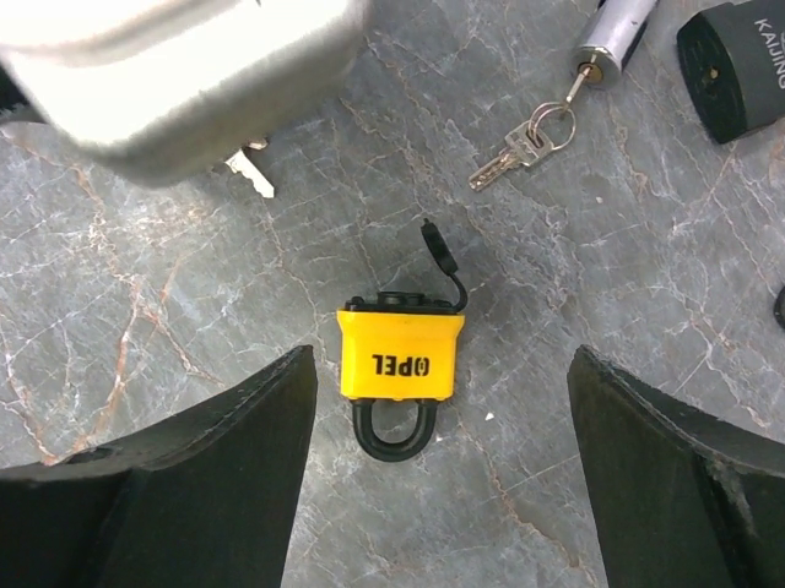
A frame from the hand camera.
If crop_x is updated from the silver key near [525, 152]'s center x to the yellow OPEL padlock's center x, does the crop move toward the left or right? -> Left
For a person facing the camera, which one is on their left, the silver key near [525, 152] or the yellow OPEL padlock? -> The silver key
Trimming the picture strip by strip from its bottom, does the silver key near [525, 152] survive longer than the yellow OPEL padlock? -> Yes
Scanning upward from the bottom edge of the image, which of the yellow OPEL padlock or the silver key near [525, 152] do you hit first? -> The yellow OPEL padlock
